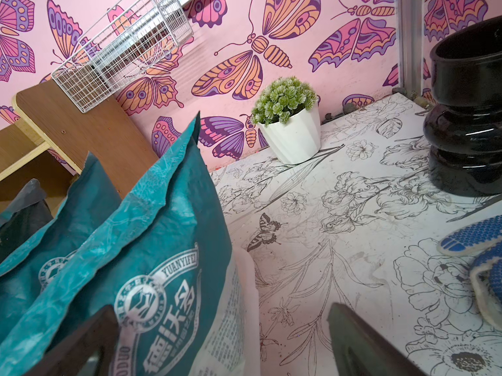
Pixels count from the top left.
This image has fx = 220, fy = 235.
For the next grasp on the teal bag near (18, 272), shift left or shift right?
Left.
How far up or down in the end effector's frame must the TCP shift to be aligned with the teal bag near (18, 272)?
Down 1.1 in.
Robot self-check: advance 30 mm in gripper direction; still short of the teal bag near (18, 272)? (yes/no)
Yes.
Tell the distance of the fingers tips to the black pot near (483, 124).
14.0 in.
